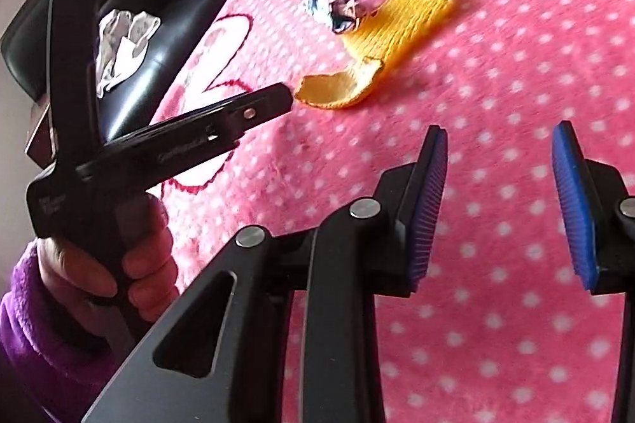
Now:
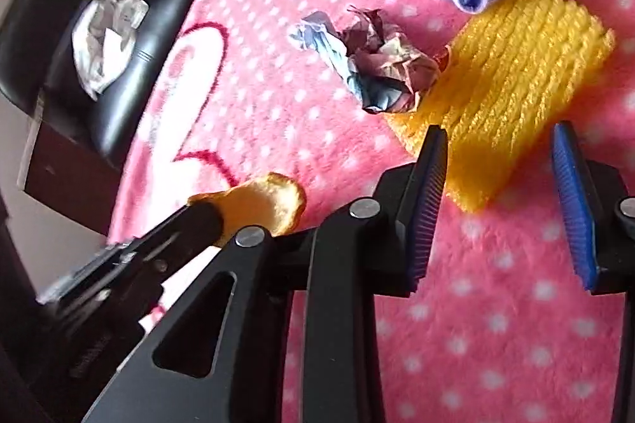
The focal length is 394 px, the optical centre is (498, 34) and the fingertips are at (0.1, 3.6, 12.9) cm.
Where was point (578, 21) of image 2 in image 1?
out of view
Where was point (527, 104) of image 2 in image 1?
[407, 27]
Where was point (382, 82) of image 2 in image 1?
[343, 17]
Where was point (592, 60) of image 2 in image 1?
[441, 9]
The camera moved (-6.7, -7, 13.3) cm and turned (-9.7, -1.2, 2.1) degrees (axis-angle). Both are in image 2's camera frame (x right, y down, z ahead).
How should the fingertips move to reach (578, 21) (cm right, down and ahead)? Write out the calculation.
In image 1: out of view, so can't triangulate
Depth by eye ~ 13.6 cm
Right of the camera = (x - centre x) * depth / focal length = (578 - 498) * 13.6 / 394 = 2.8 cm
Down from the camera = (y - centre y) * depth / focal length = (21 - 34) * 13.6 / 394 = -0.4 cm
Offset = (right, down, depth) - fingertips = (2.8, -0.4, 13.6) - (0.1, 3.6, 12.9) = (2.7, -4.0, 0.7) cm
Between the fingers? no
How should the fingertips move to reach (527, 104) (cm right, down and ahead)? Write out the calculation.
In image 1: (407, 27)
Lens distortion: small
Corrected for the turn = (407, 27) rotated by (9.7, 1.2, -2.1) degrees = (413, -37)
Shift in y = -37 - 104 = -141 px
Pixels from centre = -37 - 34 = -71 px
Depth = (focal length * move down - pixels from centre * move ahead) / shift = (394 * (-7) - (-71) * 13.3) / (-141) = (-2758 - (-944.3)) / (-141) = -1813.7 / (-141) = 12.9 cm
Right of the camera = (x - centre x) * depth / focal length = (527 - 498) * 12.9 / 394 = 0.9 cm
Down from the camera = (y - centre y) * depth / focal length = (104 - 34) * 12.9 / 394 = 2.3 cm
Offset = (right, down, depth) - fingertips = (0.9, 2.3, 12.9) - (0.1, 3.6, 12.9) = (0.8, -1.3, 0.0) cm
Between the fingers? maybe
